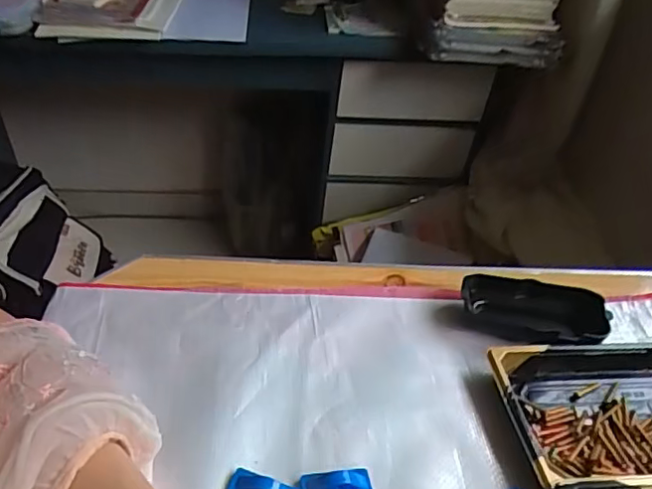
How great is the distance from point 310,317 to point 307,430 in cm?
10.4

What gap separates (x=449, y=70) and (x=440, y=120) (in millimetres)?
123

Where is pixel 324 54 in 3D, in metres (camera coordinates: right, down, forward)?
(-0.006, -0.360, 1.093)

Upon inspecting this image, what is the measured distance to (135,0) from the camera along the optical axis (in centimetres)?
110.8

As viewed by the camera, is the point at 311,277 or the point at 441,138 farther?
the point at 441,138

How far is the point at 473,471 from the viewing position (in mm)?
386

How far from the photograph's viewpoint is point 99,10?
105.4cm

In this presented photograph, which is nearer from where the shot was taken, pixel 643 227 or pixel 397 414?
pixel 397 414

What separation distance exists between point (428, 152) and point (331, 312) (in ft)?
2.87

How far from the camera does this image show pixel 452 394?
43.0 cm

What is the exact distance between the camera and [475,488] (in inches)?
14.81

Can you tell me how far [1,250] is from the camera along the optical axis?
128.4 centimetres

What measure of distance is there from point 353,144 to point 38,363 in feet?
3.39

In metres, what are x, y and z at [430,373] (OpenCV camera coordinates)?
(0.079, 0.099, 0.442)

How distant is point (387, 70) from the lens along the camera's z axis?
1.13 metres

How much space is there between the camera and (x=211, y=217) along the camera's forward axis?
1.72m

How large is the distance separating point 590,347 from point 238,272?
0.29 metres

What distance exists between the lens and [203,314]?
462mm

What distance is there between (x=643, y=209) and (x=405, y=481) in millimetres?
1275

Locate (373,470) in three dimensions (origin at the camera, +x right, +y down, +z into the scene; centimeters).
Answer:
(3.0, 14.9, 37.5)

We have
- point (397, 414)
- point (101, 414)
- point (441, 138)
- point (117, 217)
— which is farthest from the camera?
point (117, 217)

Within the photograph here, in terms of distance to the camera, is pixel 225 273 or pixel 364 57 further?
pixel 364 57

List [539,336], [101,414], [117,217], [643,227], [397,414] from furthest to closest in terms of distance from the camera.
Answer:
[117,217]
[643,227]
[539,336]
[397,414]
[101,414]
